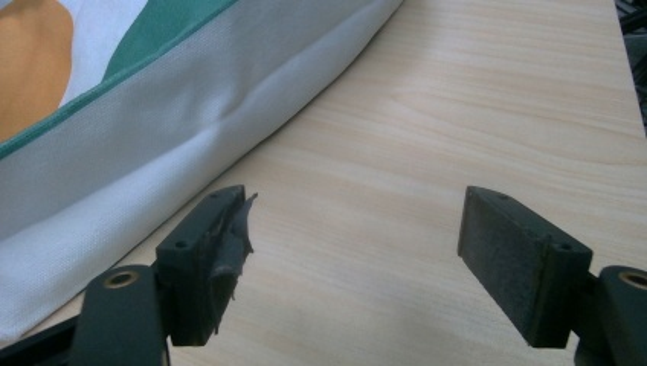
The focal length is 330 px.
Q: Please tell me whether the spot at pixel x=530, y=138 or the spot at pixel x=460, y=31 is farther from the camera.
A: The spot at pixel x=460, y=31.
Q: what is distance of the spot at pixel x=379, y=218 to the camera
(Unit: cm)
A: About 16 centimeters.
Q: Distance, the spot at pixel x=592, y=200 to the spot at pixel x=293, y=110, in cm?
A: About 16 centimeters.
